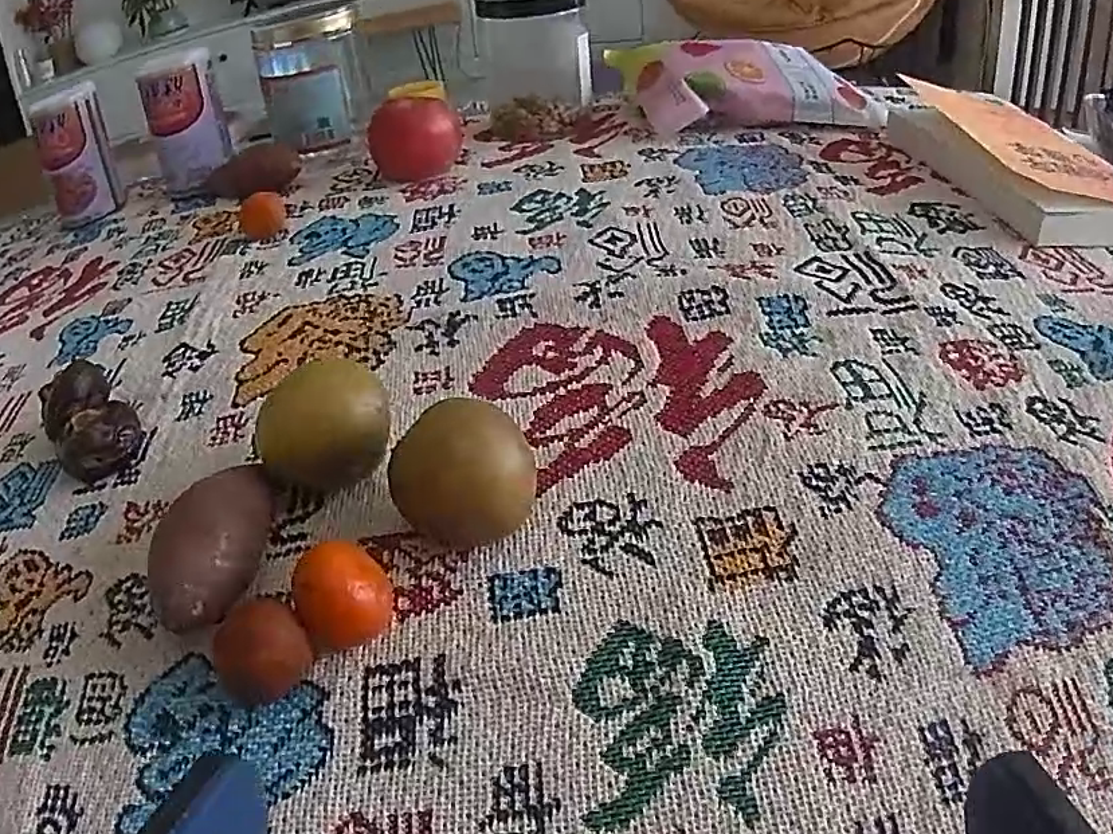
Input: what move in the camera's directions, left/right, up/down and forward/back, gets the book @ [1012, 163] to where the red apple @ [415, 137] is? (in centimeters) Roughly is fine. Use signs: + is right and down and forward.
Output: [-39, -4, +7]
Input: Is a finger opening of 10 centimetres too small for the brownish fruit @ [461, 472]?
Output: no
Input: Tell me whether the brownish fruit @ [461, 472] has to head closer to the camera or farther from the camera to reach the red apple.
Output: farther
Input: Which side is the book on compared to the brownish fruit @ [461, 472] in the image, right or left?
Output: right
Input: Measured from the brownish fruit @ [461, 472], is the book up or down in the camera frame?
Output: up
